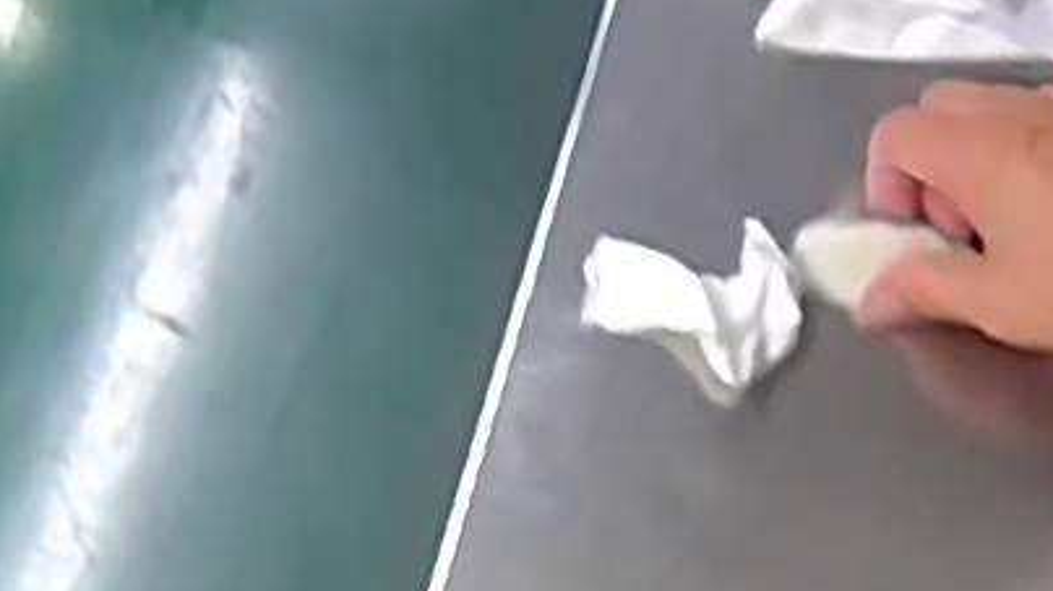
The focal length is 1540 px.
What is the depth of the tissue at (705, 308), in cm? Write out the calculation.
Edge pixels: (580, 317), (804, 317)
Physical size ≈ 7.0 cm
Apparent size = 804 − 580 = 224 px
Depth = focal length × physical size / apparent size = 1540 × 7.0 / 224 = 48.1 cm
